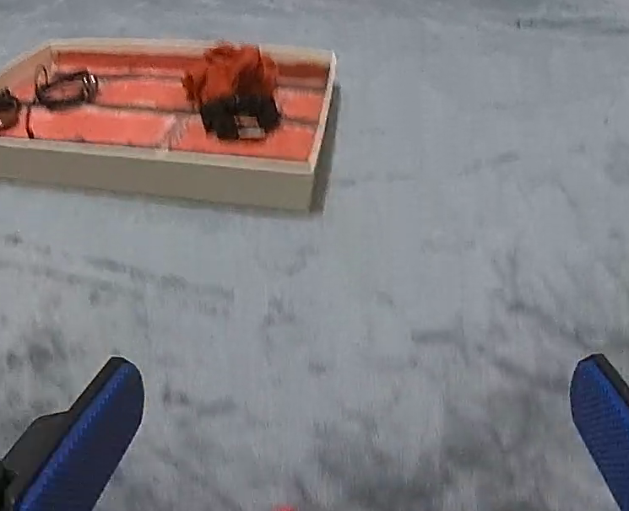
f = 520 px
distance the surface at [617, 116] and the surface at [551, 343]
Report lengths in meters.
0.291 m.

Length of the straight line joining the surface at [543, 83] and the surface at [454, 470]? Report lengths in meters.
0.463 m.

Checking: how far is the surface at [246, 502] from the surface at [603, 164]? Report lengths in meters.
0.355 m.

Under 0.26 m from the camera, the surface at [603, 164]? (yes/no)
No.

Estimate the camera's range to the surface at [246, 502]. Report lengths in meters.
0.182 m.

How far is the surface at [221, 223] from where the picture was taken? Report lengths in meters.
0.317 m.

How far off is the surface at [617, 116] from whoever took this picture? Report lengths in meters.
0.414 m.

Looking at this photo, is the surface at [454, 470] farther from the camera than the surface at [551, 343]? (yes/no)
No.

